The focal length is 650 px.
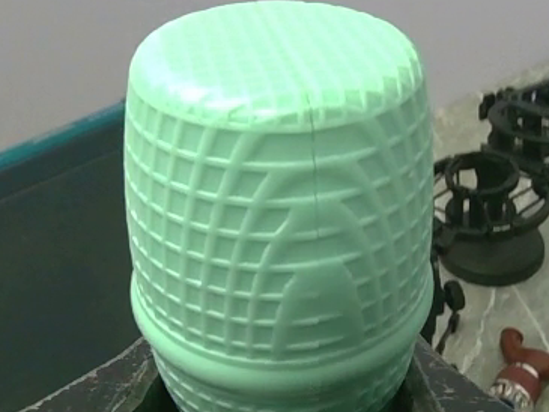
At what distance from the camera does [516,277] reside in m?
0.626

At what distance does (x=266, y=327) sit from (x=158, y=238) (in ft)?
0.055

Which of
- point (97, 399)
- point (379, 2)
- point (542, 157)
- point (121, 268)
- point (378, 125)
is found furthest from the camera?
point (379, 2)

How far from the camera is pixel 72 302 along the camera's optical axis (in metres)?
0.397

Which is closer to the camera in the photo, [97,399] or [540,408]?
[97,399]

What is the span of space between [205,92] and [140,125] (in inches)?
0.42

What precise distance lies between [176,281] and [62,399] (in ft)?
0.097

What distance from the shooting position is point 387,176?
73 mm

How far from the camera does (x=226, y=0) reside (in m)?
0.688

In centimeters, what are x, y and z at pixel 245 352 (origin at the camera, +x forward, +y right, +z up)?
(8.1, -0.3, -1.8)

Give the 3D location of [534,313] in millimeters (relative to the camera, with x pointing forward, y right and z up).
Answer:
(593, 247, -102)

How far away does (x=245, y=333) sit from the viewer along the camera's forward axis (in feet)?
0.260

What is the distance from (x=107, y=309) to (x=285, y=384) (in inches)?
13.53

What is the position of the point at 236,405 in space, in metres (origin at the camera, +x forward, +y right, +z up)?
(0.088, -0.005, -0.027)

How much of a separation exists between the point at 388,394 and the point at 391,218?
0.035 m

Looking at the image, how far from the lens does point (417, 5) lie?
0.798 m

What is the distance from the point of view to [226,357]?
82 mm

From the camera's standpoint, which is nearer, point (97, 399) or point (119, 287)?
point (97, 399)

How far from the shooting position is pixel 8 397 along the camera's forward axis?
1.268 feet

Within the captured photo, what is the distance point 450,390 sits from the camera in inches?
3.67

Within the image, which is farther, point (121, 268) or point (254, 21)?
point (121, 268)

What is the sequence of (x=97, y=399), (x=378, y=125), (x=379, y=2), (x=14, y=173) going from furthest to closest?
(x=379, y=2)
(x=14, y=173)
(x=97, y=399)
(x=378, y=125)

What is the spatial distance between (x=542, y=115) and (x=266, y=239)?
48.6cm
